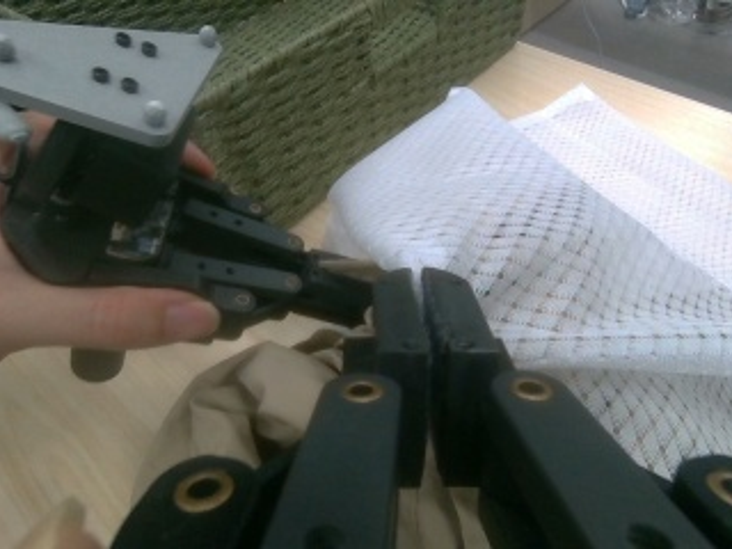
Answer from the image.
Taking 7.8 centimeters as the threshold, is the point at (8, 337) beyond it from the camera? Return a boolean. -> True
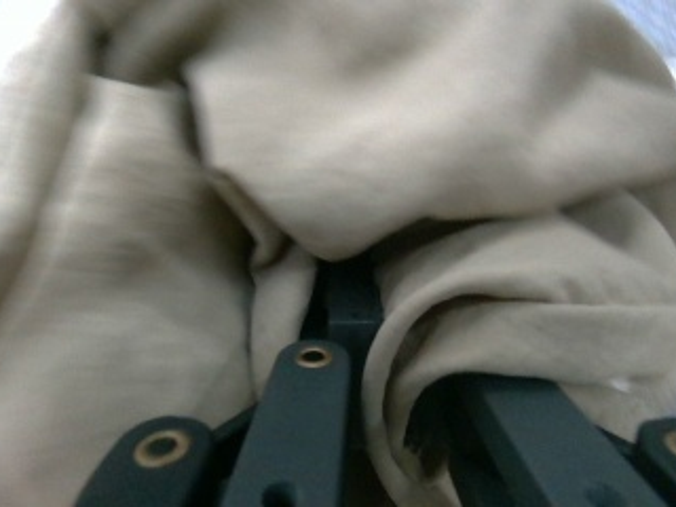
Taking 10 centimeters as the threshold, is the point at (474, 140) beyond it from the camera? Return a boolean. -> False
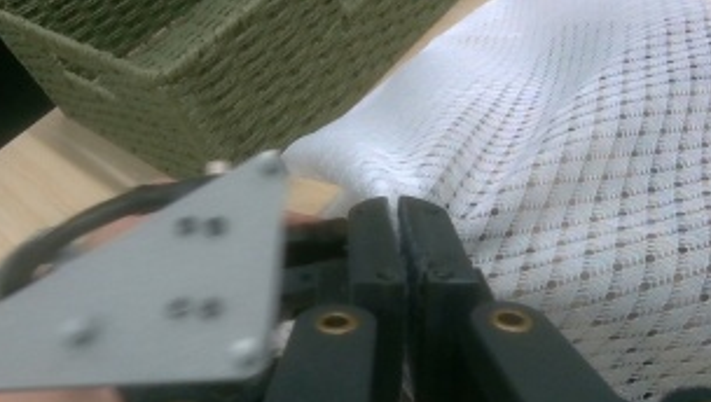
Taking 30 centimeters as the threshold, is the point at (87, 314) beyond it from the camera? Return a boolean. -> False
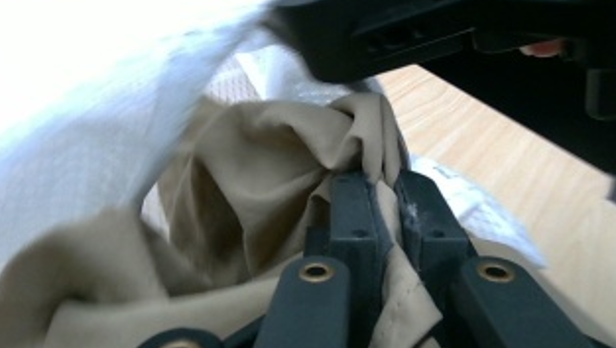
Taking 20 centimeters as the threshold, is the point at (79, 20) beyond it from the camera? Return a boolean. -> True
